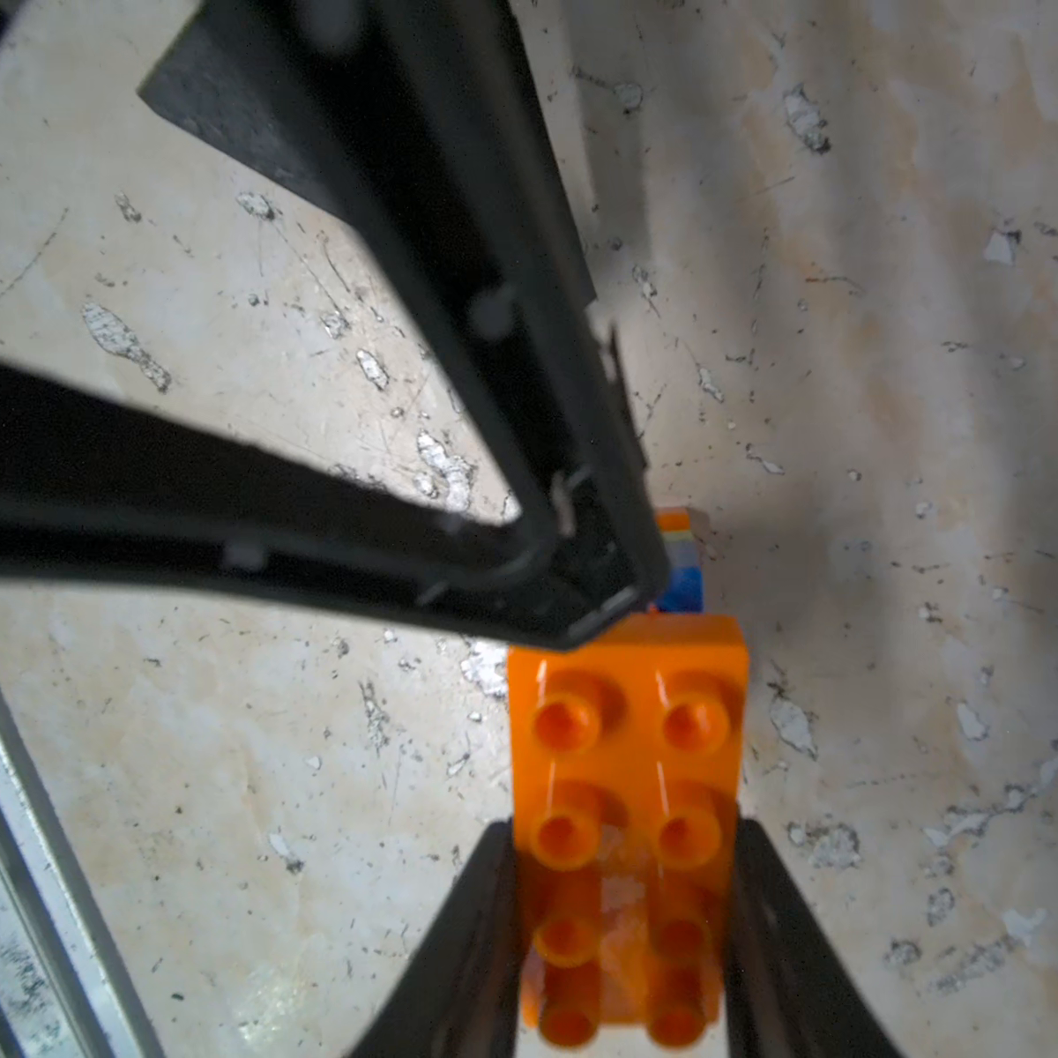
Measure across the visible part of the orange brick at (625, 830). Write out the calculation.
Real size ≈ 3.0 cm
Opposite edges: (514, 830), (735, 830)
Apparent size = 735 − 514 = 221 px
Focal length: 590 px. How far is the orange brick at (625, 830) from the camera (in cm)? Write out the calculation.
Distance = focal length × real size ÷ apparent size = 590 × 3.0 ÷ 221 = 8.0 cm
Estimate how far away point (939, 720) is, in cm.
15.6
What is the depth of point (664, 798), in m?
0.079
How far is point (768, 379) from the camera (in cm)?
14.7
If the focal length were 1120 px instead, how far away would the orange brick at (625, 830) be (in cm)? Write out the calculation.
Distance = focal length × real size ÷ apparent size = 1120 × 3.0 ÷ 221 = 15.2 cm
